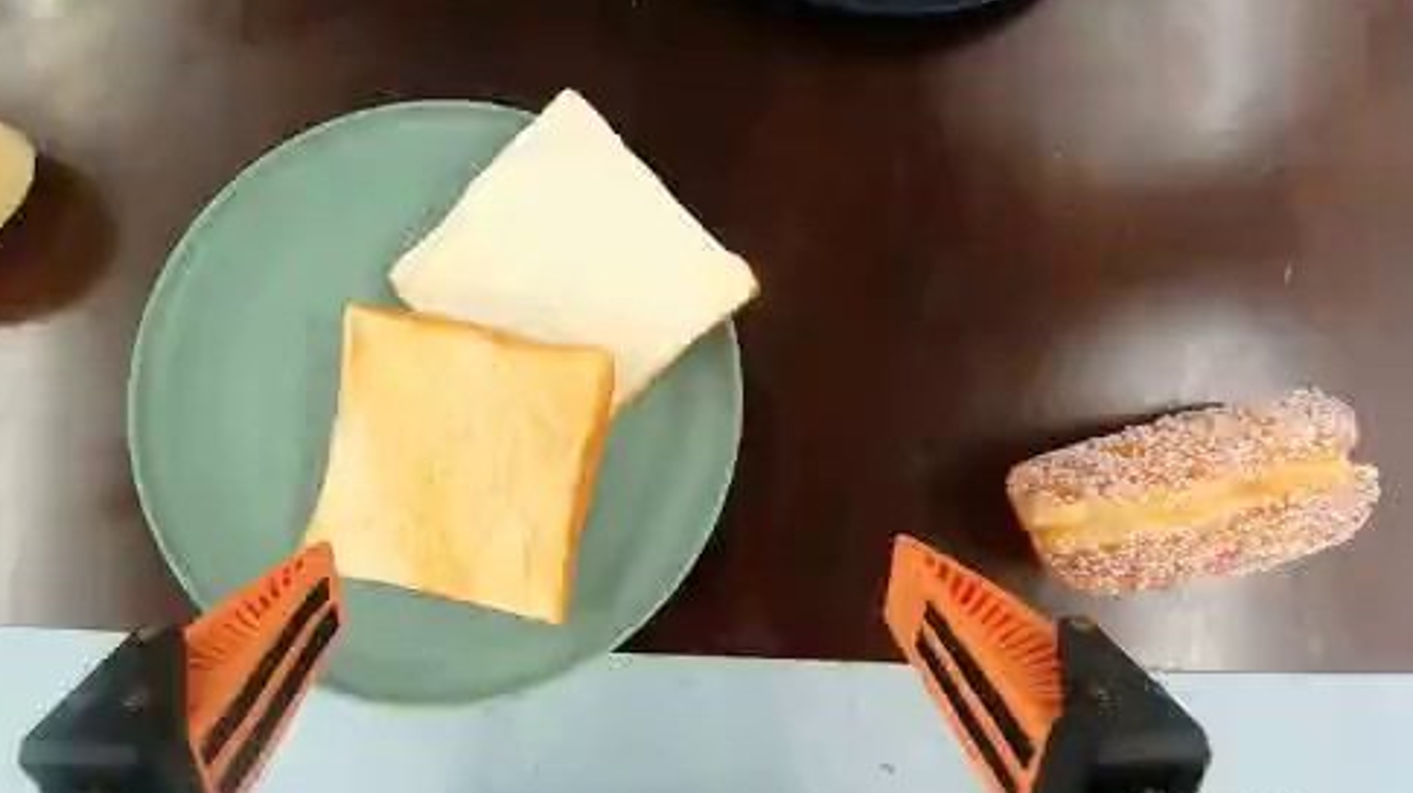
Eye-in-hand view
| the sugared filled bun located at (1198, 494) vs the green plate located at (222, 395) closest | sugared filled bun |
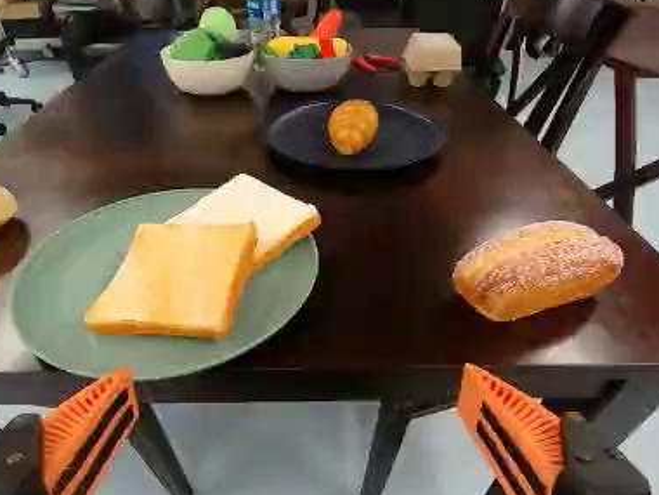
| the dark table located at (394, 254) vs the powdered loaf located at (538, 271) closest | powdered loaf |
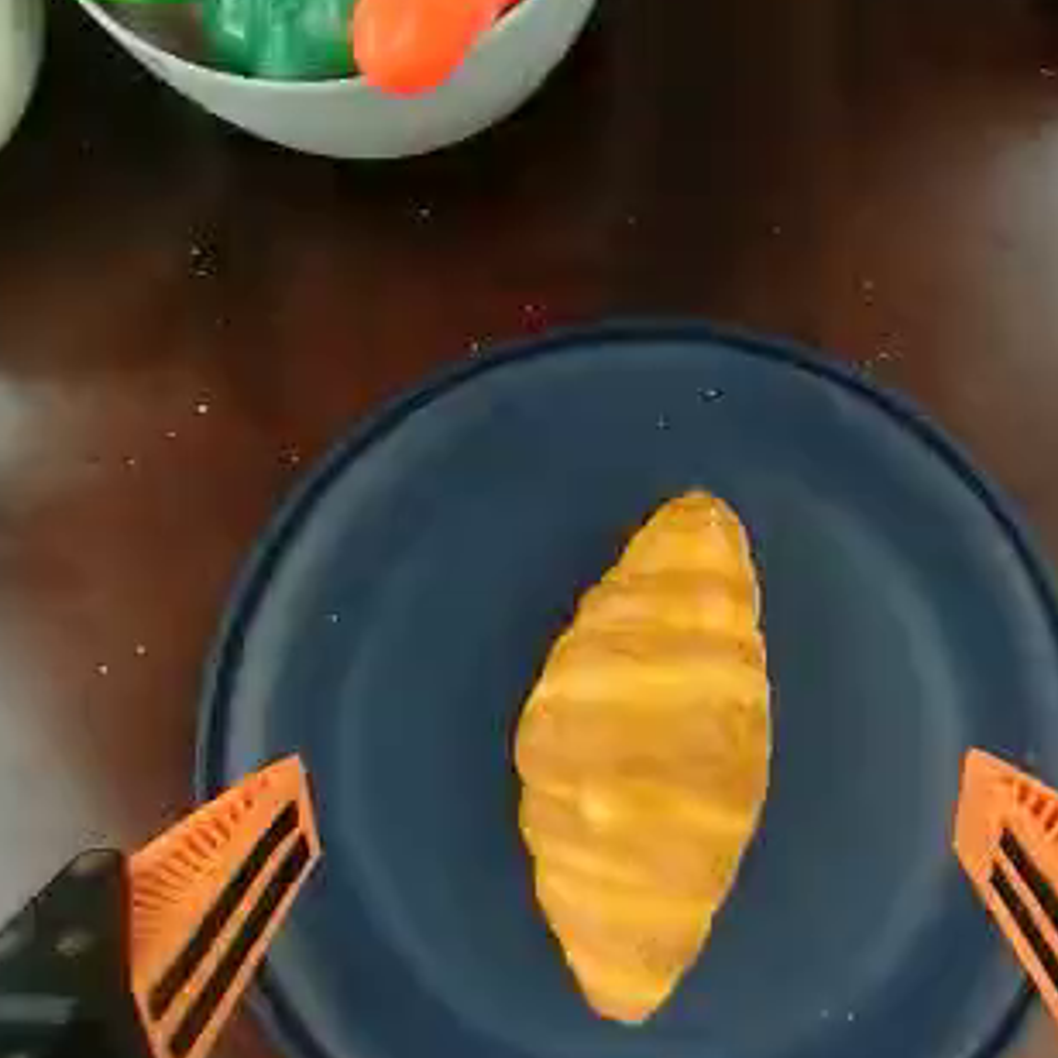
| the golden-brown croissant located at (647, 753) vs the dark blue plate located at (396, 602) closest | golden-brown croissant |
